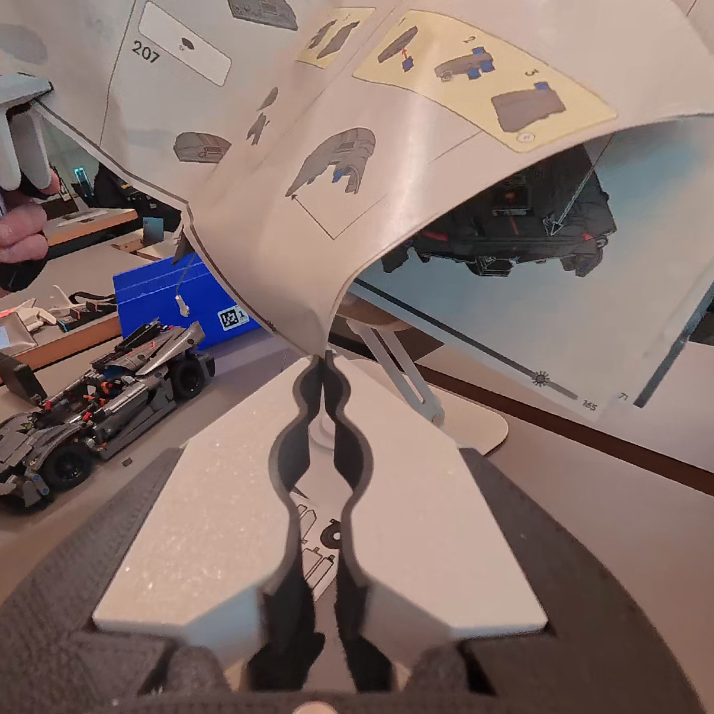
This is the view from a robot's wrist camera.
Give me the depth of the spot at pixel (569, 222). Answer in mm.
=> Approximately 195 mm.
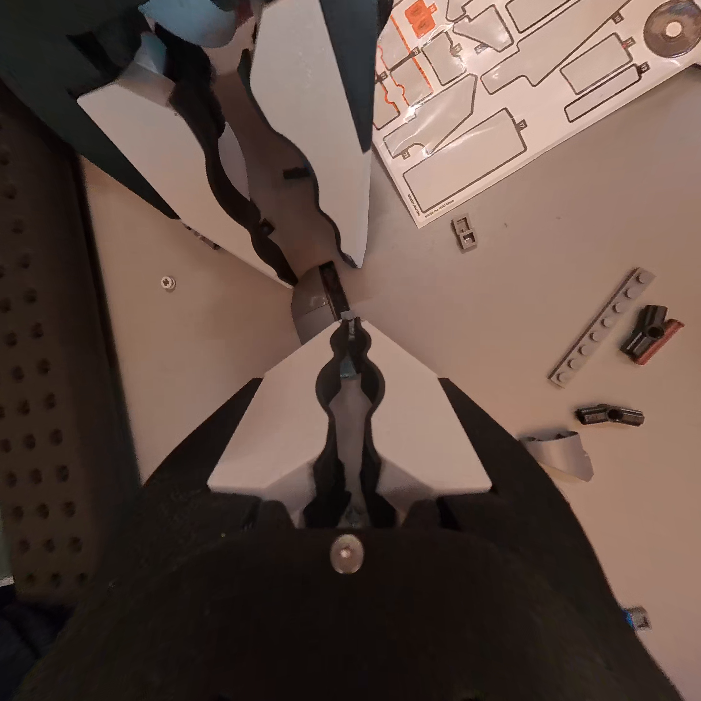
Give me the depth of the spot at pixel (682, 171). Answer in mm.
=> Approximately 134 mm.
